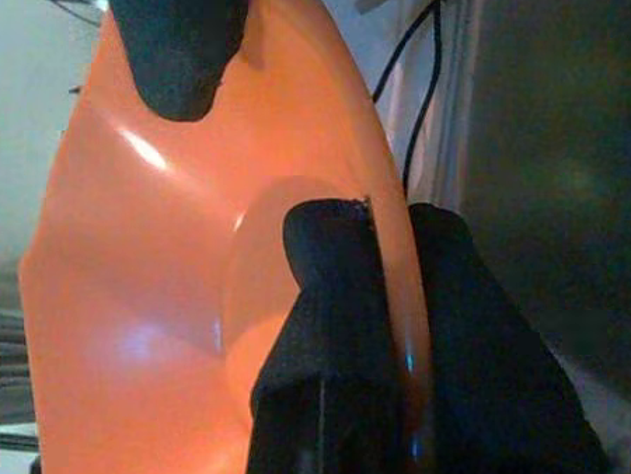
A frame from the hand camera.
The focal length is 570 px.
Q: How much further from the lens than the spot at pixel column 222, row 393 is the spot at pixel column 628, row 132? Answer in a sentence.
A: Depth difference is 182 mm.
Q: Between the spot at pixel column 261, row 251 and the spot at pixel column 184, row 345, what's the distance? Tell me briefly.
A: Somewhere around 61 mm.
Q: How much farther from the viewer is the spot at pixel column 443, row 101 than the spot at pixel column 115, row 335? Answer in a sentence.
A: The spot at pixel column 443, row 101 sits 219 mm further back.
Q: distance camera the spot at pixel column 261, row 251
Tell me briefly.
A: About 190 mm.
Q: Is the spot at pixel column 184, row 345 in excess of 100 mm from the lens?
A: Yes.
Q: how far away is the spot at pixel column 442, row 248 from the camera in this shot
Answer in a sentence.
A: I'd say 77 mm.
